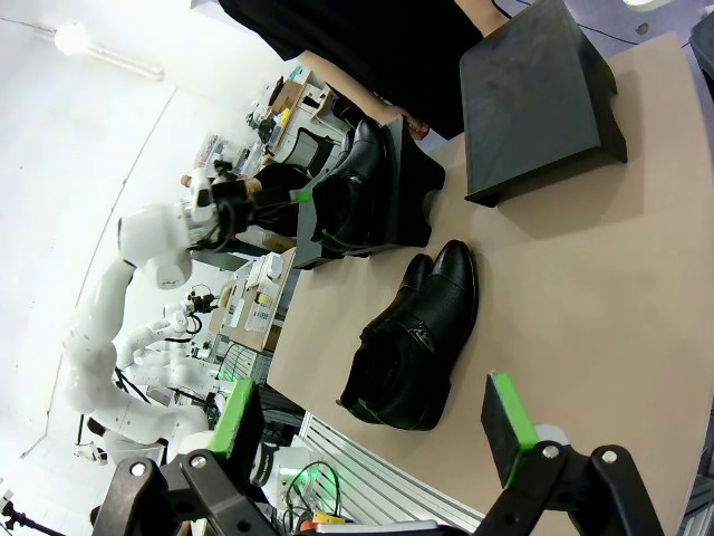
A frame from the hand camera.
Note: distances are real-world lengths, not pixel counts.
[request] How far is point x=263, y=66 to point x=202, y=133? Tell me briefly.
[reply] Around 1.31 metres.
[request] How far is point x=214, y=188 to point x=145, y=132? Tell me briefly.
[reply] Around 4.94 metres.
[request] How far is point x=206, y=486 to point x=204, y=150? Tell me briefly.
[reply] Around 5.61 metres.
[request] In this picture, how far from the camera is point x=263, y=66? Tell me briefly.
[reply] Around 4.38 metres.
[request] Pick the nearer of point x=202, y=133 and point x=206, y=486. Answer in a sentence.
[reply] Point x=206, y=486 is nearer.
